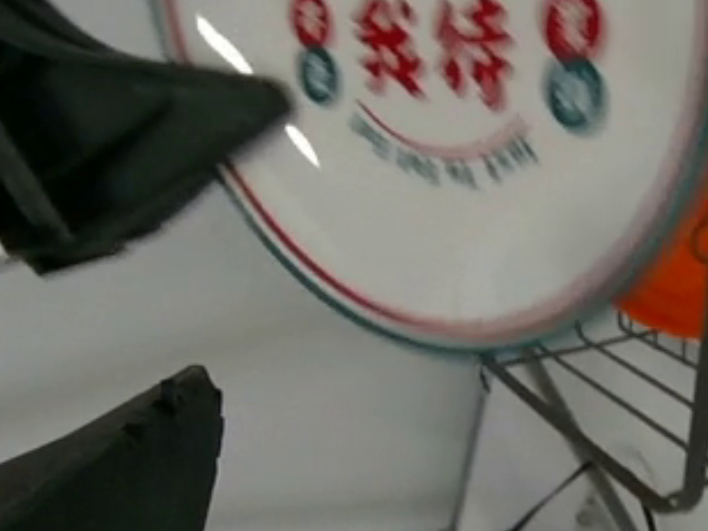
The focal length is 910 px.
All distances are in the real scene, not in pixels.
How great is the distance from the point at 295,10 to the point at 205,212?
53.6 cm

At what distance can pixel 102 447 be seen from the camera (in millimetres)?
112

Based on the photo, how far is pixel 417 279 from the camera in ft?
0.818

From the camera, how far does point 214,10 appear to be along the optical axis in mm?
279

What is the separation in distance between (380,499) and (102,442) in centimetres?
89.4

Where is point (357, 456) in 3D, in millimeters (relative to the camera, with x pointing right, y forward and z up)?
(6, 940, -195)

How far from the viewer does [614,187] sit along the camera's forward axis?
0.621 ft

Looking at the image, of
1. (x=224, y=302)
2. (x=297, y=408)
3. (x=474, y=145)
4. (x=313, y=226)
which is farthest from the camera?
(x=297, y=408)

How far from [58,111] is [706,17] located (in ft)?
0.679

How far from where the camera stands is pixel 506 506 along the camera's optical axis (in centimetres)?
80.8

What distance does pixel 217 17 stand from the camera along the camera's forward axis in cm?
28.0

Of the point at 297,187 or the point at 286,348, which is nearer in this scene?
the point at 297,187

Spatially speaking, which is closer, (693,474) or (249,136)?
(249,136)

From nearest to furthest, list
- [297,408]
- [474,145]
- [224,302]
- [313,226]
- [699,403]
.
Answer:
[474,145], [313,226], [699,403], [224,302], [297,408]

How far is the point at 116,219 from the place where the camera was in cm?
29.8

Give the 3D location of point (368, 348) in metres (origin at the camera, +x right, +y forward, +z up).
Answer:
(0.016, 0.870, -0.078)

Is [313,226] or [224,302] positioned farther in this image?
[224,302]

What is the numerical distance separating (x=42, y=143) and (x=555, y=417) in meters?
0.479

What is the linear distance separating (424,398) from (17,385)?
0.369 meters

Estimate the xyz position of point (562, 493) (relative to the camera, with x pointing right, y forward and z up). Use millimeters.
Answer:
(162, 691, -177)

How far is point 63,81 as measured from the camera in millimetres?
292

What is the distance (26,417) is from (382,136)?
0.694m

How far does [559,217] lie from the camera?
20.5cm
